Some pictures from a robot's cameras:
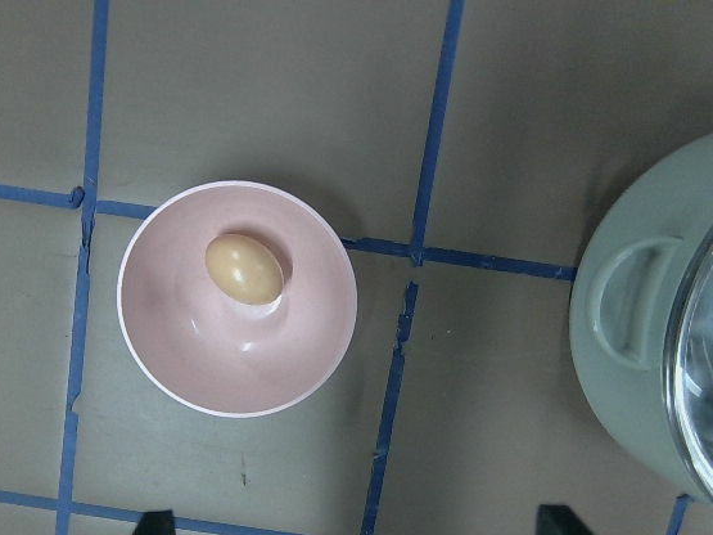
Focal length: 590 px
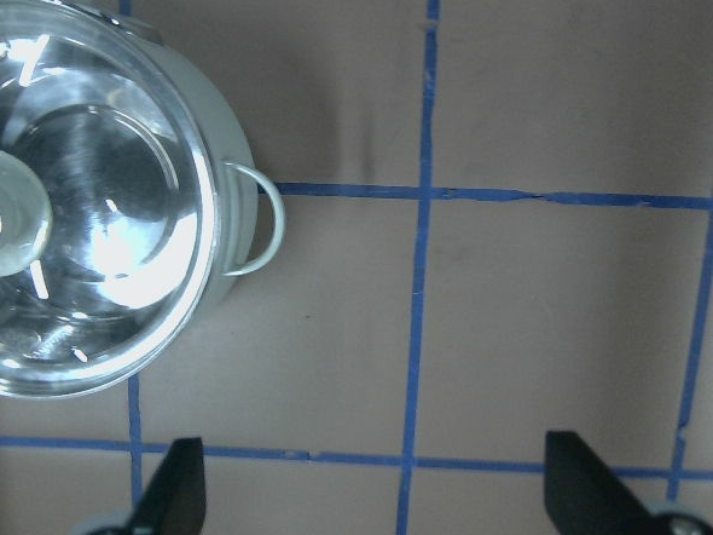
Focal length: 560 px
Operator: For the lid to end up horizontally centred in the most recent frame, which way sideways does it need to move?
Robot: right
